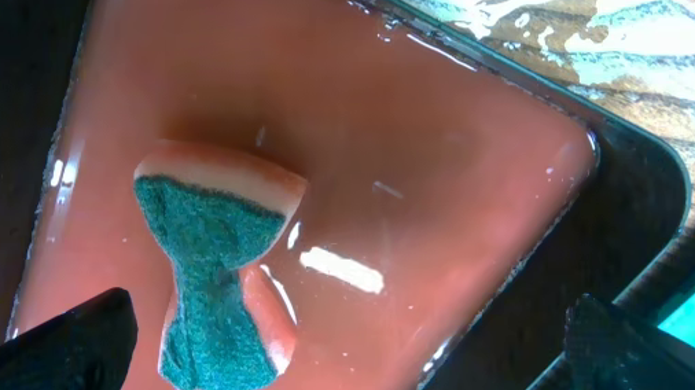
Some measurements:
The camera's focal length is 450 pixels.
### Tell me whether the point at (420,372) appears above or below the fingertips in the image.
below

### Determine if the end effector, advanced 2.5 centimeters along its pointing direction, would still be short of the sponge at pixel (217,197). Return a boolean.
true

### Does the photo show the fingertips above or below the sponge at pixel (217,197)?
below

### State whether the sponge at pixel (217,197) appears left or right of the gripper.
left

